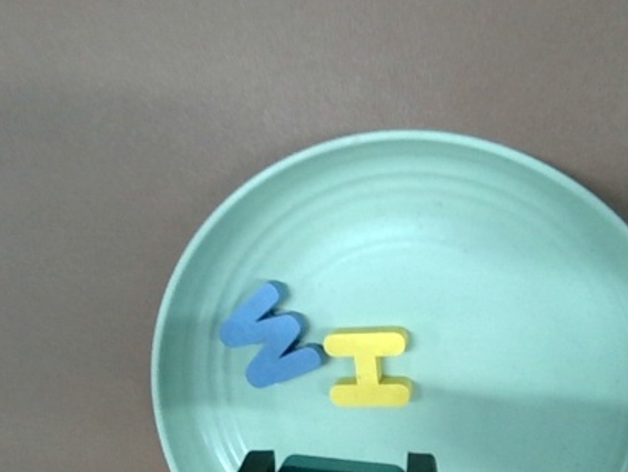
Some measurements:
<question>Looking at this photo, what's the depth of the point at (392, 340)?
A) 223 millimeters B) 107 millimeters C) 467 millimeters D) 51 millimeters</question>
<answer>A</answer>
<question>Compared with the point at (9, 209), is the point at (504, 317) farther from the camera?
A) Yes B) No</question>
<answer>B</answer>
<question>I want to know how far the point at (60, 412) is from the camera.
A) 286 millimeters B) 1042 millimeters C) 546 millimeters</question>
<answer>A</answer>
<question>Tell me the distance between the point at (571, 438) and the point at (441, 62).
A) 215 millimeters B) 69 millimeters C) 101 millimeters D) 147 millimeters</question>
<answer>D</answer>
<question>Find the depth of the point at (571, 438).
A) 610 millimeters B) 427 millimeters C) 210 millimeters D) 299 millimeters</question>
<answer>C</answer>
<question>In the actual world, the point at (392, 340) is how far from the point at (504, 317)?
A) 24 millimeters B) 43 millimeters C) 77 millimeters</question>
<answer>B</answer>
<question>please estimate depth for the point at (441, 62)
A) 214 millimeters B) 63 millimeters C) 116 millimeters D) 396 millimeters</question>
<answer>A</answer>
